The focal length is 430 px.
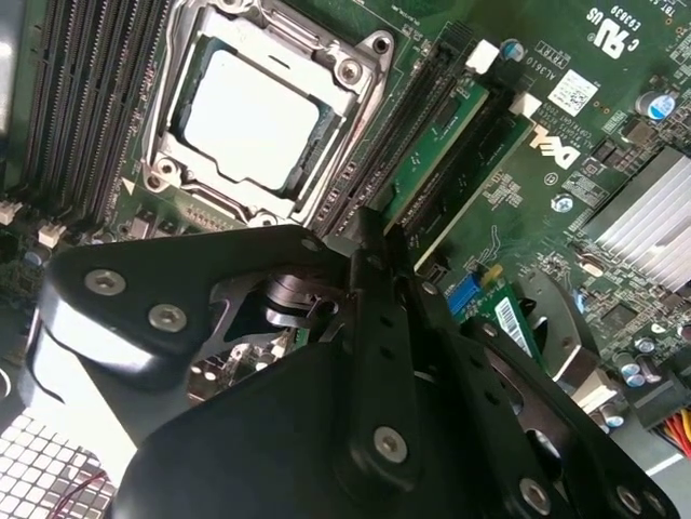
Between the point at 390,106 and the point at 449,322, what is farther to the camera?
the point at 390,106

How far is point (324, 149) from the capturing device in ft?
0.55

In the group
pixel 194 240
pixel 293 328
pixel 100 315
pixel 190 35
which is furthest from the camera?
pixel 190 35

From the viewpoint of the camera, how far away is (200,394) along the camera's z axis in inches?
9.16

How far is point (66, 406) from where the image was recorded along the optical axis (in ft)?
0.25

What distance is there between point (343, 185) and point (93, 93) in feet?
0.34

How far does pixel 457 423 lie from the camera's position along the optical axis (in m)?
0.08

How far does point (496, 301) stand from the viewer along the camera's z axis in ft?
0.55

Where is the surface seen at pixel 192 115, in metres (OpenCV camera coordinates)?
(-0.057, -0.053, 0.161)

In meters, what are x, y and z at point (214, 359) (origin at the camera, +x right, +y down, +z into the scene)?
(-0.069, 0.055, 0.228)

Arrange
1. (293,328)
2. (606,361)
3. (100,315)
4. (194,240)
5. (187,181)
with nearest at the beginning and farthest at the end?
(100,315), (194,240), (293,328), (187,181), (606,361)

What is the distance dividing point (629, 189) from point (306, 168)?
12.4 centimetres

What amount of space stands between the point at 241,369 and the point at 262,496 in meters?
0.18

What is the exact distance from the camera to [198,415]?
6.4 centimetres

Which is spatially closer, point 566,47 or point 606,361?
point 566,47

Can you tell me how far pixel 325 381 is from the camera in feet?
0.27

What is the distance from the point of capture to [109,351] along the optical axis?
70 mm

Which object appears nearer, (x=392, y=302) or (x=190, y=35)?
(x=392, y=302)

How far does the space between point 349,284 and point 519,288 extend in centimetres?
8.1

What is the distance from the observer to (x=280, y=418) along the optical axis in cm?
6.9

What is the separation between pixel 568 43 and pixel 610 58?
0.051ft

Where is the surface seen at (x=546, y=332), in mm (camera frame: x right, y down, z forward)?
(68, 25, 142)

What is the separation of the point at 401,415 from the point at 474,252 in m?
0.13
